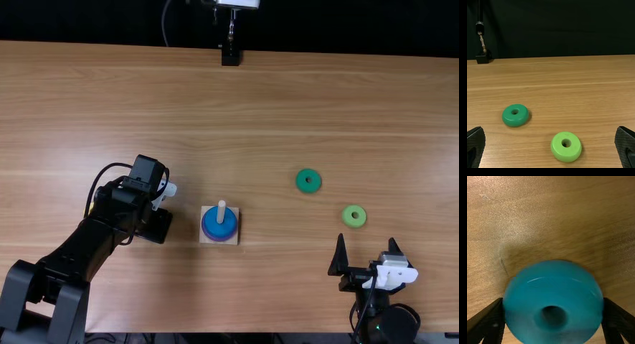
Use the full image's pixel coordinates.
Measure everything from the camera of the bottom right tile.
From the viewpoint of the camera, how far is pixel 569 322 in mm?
81

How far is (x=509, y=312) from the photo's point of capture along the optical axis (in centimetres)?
8.1

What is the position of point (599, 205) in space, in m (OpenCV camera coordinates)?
(0.027, -0.030, 0.076)

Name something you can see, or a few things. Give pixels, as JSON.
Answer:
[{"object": "light blue ring", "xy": [524, 299]}]

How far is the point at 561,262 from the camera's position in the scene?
0.085m

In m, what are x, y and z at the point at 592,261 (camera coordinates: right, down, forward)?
(0.027, 0.001, 0.088)

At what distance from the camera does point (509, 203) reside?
7.6cm

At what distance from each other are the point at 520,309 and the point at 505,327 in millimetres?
44

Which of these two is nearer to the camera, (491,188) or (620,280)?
(491,188)

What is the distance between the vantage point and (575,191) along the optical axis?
74mm

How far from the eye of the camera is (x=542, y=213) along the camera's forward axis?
78 millimetres

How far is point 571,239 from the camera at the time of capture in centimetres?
8.3

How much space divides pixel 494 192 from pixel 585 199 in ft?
0.164

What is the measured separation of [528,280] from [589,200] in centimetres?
5.5

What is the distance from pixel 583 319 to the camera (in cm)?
8.0
